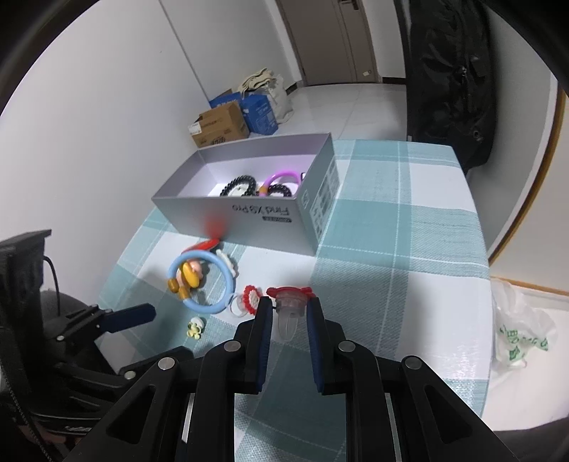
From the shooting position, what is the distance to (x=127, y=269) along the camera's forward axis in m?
0.244

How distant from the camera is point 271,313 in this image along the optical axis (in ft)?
0.335

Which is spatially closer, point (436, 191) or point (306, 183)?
point (306, 183)

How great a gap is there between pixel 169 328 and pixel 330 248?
6.46 inches

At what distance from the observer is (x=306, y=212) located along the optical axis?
0.490 feet

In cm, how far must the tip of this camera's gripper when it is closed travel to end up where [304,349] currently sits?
3.4

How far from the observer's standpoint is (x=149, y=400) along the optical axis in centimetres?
4.8

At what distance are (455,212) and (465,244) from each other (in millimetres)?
36

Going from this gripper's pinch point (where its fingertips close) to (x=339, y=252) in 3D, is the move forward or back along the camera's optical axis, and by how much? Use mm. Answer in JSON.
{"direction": "forward", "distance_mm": 46}

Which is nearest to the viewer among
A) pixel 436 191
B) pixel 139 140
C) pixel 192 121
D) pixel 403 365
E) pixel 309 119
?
pixel 403 365

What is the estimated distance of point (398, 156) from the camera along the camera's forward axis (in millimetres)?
229

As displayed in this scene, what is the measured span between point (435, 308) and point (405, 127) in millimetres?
1312

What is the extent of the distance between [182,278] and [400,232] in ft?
0.642

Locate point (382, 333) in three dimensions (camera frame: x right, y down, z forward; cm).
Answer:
(6.0, 5.6, 12.6)

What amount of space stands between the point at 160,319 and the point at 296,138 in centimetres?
22.4

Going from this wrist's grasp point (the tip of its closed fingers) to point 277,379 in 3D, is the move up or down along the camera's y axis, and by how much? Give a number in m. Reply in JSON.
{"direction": "down", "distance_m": 0.051}

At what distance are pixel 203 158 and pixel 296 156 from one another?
0.134 metres

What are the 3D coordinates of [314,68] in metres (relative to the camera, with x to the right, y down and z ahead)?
(0.264, -1.939, 1.787)

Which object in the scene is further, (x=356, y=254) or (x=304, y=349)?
(x=356, y=254)

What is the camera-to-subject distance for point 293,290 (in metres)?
0.120

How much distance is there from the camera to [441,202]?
0.171 metres

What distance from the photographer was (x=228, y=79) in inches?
45.49

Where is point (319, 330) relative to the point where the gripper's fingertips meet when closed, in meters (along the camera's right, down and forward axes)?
(0.011, -0.001, -0.042)

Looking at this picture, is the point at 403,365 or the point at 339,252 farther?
the point at 339,252

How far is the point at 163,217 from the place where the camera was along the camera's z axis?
288 mm

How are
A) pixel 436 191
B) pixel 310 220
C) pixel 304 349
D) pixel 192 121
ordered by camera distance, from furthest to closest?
pixel 192 121
pixel 436 191
pixel 310 220
pixel 304 349

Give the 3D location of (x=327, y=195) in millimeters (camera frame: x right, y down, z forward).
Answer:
(33, -46, 188)
